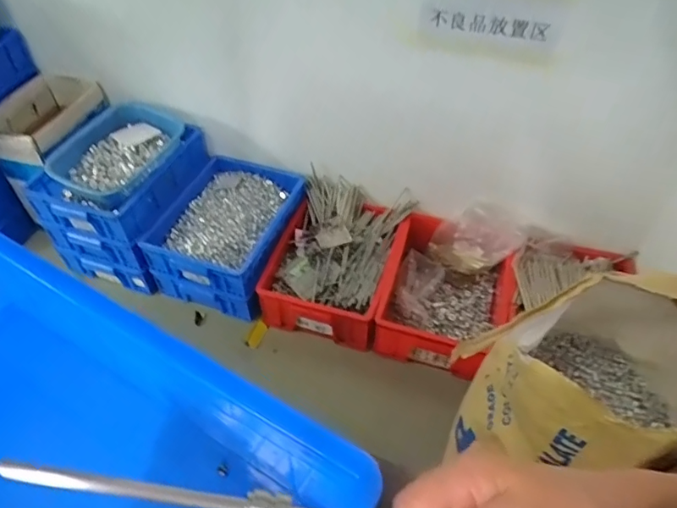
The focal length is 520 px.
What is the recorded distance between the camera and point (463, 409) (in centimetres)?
100.3

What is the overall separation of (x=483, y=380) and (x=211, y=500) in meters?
0.80

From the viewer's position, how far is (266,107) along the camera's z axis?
1.77 m

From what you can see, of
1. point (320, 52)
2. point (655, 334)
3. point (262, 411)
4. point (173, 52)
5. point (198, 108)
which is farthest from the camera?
point (198, 108)

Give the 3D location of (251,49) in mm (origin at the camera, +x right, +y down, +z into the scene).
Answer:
(-266, -627, 1594)

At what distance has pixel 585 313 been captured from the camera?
91.7 cm

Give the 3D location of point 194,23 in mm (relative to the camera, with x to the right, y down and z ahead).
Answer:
(-431, -689, 1552)

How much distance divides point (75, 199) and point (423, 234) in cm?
97.8

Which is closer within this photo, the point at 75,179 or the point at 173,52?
the point at 75,179

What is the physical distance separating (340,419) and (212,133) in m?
1.18

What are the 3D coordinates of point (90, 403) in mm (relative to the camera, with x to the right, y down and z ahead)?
(-218, 132, 458)

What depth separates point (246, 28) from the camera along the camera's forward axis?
1498 millimetres

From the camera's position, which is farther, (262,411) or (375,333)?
(375,333)

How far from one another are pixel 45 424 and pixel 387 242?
110.3 centimetres

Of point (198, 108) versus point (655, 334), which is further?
point (198, 108)

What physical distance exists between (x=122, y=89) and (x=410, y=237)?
118.2 centimetres

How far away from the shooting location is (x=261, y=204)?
1.57 meters

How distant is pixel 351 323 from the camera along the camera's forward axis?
4.285 ft

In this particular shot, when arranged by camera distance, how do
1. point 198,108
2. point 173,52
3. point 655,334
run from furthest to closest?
point 198,108
point 173,52
point 655,334

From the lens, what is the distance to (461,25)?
131.4cm

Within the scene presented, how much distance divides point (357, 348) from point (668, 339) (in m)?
0.72

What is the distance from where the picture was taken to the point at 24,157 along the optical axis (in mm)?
1418

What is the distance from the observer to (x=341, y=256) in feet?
4.70
